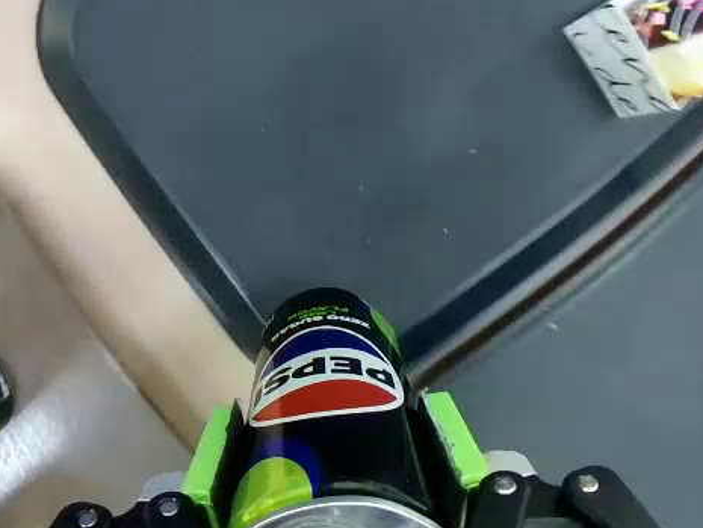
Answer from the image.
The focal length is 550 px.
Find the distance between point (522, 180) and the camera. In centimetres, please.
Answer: approx. 25 centimetres
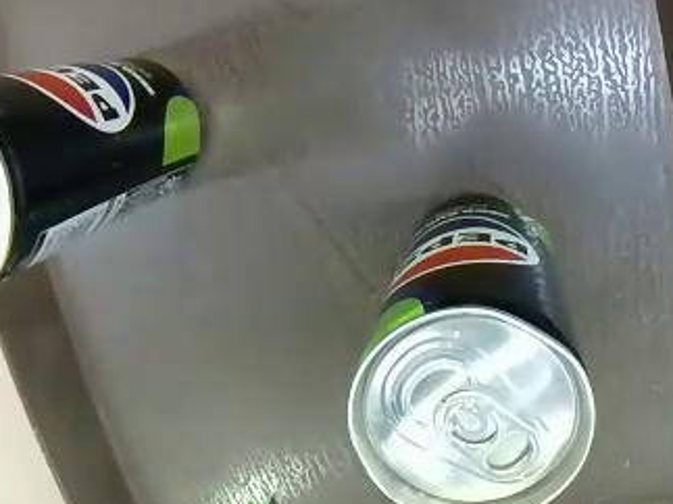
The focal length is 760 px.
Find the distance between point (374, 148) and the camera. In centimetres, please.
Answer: approx. 26 centimetres
